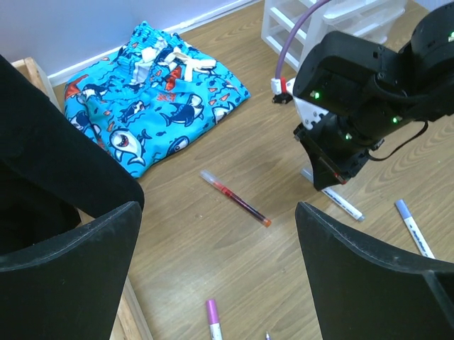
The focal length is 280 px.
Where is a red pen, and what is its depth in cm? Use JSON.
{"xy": [207, 176], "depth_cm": 46.3}
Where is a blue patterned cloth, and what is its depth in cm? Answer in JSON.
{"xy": [153, 95], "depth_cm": 50.6}
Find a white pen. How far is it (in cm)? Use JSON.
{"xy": [328, 191], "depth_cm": 45.2}
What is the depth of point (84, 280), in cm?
9.3
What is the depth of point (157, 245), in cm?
41.9
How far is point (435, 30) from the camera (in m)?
0.228
